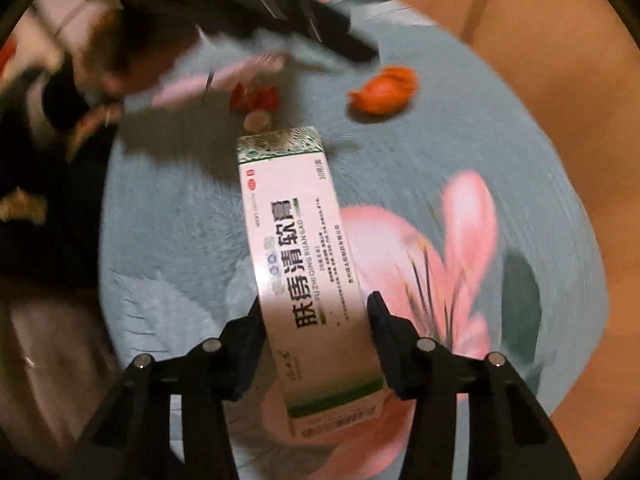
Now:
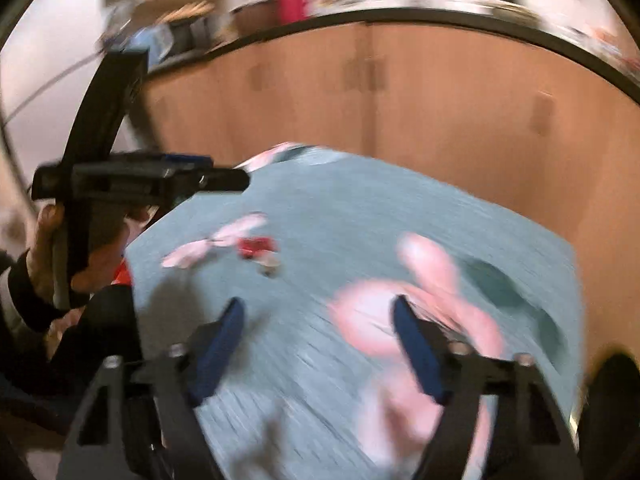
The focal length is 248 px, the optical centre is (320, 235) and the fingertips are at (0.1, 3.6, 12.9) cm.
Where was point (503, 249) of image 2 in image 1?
[555, 263]
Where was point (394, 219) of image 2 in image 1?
[461, 139]
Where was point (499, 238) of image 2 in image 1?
[558, 247]
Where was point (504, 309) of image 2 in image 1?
[507, 340]
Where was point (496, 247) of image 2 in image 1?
[549, 255]
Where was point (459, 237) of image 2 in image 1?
[521, 213]
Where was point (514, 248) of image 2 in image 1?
[567, 274]
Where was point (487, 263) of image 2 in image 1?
[530, 269]
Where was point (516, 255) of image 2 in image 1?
[564, 285]
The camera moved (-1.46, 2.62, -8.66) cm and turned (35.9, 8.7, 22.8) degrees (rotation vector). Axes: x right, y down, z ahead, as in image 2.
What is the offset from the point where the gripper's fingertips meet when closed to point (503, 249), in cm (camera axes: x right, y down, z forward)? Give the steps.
Match in image 1: (555, 263)
Lens distortion: too large to triangulate
Depth: about 23.7 cm
Right of the camera: about 22.0 cm
Down from the camera: about 1.7 cm
From the fingertips = (right, down, depth) - fingertips = (22.0, 1.7, 23.7) - (0.1, 3.6, 12.9) = (21.9, -1.9, 10.8) cm
Would the fingertips close on that exact spot? no
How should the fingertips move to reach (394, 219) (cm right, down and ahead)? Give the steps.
Match in image 1: (461, 139)
Lens distortion: too large to triangulate
Depth: about 30.6 cm
Right of the camera: about 9.5 cm
Down from the camera: about -2.0 cm
From the fingertips = (right, down, depth) - fingertips = (9.5, -2.0, 30.6) - (0.1, 3.6, 12.9) = (9.4, -5.6, 17.7) cm
Would the fingertips close on that exact spot? no
